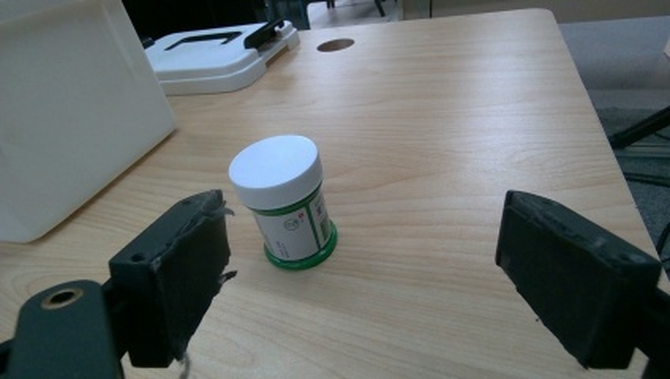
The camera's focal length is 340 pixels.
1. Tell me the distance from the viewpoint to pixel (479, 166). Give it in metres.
0.203 metres.
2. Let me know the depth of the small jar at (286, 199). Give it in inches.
5.6 inches.
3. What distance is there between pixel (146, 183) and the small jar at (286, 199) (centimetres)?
16.8 centimetres.
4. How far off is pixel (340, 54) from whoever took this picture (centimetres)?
41.2 centimetres.
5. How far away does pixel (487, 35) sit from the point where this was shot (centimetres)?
37.3 centimetres.
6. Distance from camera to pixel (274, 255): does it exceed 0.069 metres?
Yep.
